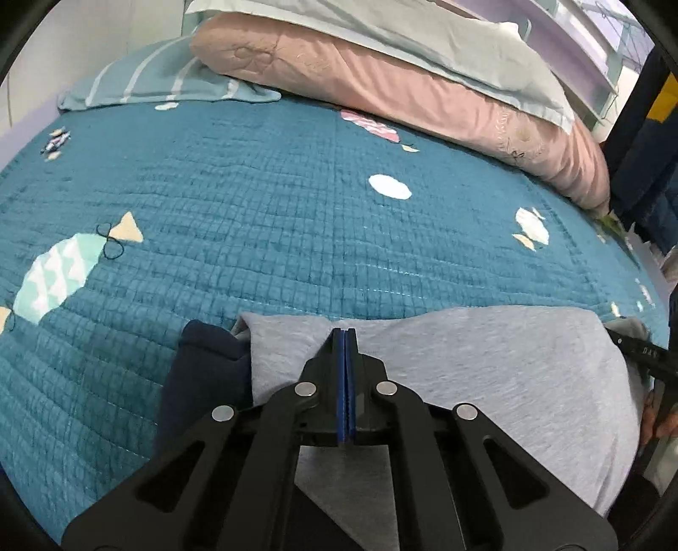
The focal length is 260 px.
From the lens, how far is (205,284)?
4.98 inches

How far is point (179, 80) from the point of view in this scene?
0.932 feet

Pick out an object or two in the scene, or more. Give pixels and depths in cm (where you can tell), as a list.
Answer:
- teal bedspread [296,211]: 18.1 cm
- large grey garment [487,373]: 11.7 cm
- pink pillow [423,98]: 32.3 cm
- striped pillow [161,80]

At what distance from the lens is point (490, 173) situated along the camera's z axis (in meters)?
0.360

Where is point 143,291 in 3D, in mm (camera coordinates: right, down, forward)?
(-106, 10, 112)

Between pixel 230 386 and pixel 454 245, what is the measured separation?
19.2 centimetres

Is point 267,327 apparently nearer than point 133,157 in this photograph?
Yes

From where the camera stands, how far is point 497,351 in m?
0.128

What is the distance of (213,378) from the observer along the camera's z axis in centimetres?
8.8

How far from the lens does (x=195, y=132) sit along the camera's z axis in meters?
0.228

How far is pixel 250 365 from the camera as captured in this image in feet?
0.317

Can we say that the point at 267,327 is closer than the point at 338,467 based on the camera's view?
No

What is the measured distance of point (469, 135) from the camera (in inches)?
13.96

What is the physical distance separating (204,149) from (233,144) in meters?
0.031

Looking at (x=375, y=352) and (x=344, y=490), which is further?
(x=375, y=352)

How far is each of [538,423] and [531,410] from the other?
0.036 feet

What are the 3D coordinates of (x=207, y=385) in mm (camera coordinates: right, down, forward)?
(-51, 44, 86)

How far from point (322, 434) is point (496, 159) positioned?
54.4cm
